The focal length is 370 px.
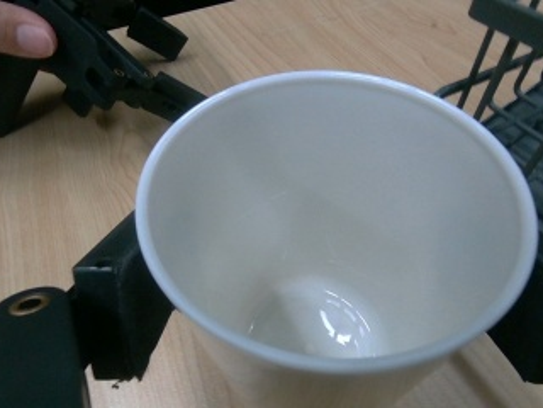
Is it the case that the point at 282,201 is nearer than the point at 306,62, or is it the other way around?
the point at 282,201

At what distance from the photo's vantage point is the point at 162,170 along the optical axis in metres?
0.07

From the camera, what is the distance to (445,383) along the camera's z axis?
0.453 feet

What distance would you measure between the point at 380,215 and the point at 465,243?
0.093ft

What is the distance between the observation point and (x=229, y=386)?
0.461ft

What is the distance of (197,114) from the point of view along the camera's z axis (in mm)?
80

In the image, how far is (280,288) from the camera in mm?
142

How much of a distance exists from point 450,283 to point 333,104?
0.165ft

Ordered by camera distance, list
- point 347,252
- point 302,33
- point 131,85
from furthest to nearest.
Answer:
point 302,33 > point 131,85 > point 347,252

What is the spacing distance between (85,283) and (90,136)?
0.20 m

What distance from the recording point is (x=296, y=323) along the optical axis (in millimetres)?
132

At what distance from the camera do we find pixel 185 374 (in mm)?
144

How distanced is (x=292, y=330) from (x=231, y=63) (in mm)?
229

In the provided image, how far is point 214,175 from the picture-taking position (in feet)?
0.29

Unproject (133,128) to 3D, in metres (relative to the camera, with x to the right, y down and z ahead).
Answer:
(-0.091, -0.050, 0.243)

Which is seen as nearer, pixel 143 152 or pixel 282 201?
pixel 282 201

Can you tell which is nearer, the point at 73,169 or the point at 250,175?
the point at 250,175

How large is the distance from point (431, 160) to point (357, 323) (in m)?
0.07

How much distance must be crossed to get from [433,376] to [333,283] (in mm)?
52

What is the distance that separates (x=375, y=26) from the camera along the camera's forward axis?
325 mm

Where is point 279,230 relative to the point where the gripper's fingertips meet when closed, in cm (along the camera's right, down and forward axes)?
(-0.8, 0.2, 1.0)

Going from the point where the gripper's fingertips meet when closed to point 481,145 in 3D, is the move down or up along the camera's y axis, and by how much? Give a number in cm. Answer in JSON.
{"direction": "up", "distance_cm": 1.8}

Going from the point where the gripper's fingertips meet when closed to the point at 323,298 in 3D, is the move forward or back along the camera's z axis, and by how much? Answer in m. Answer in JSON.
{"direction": "forward", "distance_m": 0.029}

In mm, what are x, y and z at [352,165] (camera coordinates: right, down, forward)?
(22, -10, 99)

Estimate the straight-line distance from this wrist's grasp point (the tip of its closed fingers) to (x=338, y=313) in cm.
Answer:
4.3

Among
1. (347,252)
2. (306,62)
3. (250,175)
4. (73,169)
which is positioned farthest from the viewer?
(306,62)

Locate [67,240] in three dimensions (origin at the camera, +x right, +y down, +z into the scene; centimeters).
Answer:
(-10.3, 1.8, 18.7)
